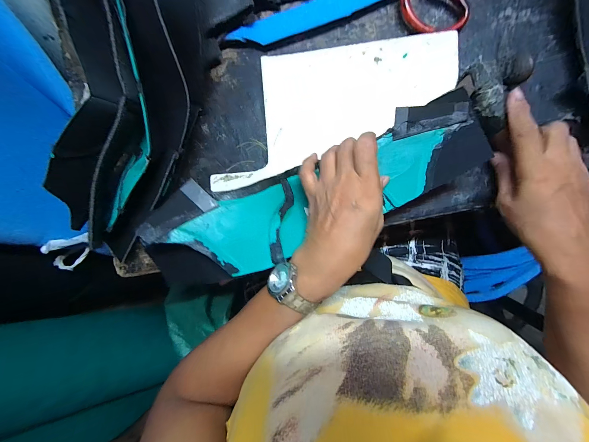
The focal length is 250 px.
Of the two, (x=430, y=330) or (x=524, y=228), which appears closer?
(x=430, y=330)

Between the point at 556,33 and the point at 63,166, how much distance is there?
0.570m

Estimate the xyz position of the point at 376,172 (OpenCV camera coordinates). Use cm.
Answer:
(7.2, -4.3, 21.8)

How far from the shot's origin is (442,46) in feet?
0.898

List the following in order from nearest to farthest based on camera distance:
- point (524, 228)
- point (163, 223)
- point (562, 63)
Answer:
point (163, 223), point (524, 228), point (562, 63)

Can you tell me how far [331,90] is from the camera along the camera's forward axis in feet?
0.973

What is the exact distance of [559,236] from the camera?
225 millimetres

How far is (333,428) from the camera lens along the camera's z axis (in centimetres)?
15.1

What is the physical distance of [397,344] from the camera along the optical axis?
0.591ft

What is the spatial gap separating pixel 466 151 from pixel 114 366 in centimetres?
88.1

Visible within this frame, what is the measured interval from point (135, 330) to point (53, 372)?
0.208 meters

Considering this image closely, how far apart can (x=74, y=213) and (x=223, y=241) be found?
24.8cm

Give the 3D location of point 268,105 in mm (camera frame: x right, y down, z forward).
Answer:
(-32, -142, 305)

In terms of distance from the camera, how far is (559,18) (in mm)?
272

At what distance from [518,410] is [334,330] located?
0.118 meters

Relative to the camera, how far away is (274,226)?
244 mm

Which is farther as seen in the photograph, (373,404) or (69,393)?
(69,393)

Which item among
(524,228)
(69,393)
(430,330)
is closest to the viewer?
(430,330)

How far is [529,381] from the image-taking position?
15.7 cm

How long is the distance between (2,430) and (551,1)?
1074 millimetres

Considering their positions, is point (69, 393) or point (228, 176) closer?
point (228, 176)

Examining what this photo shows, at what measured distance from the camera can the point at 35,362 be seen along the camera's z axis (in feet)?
1.722

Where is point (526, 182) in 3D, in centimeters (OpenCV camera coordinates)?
(22.2, -3.8, 23.8)
